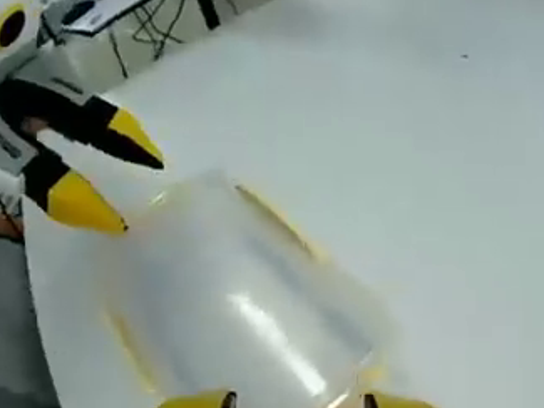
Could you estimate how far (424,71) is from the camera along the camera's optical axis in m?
0.396

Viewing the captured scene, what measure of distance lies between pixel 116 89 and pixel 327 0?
474mm

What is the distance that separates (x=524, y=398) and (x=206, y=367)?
20.9 centimetres

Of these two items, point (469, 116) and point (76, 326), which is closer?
point (76, 326)

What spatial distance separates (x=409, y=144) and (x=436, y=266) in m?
0.133

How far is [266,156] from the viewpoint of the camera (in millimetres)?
351

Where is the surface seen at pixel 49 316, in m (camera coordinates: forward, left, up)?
(0.288, 0.223, -0.105)

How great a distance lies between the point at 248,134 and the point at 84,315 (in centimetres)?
25.0

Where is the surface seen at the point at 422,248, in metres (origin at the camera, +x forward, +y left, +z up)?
(0.240, -0.109, -0.031)

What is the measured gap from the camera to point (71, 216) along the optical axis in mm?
172

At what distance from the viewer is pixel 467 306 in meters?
0.201

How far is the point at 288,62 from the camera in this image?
0.487 m

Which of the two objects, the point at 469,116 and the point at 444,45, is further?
the point at 444,45

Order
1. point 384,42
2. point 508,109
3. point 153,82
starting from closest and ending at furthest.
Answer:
point 508,109 → point 384,42 → point 153,82

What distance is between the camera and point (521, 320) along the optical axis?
0.182 metres

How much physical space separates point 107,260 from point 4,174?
0.178m

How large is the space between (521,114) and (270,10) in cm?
58.3

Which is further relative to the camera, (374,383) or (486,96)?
(486,96)

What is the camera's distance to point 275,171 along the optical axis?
1.094ft

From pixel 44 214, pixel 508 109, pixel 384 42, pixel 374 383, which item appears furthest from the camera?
pixel 384 42

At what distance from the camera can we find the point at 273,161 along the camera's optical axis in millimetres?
344

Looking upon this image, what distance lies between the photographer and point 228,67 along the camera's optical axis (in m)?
0.530

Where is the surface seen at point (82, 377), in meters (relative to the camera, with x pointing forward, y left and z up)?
(0.236, 0.159, -0.137)
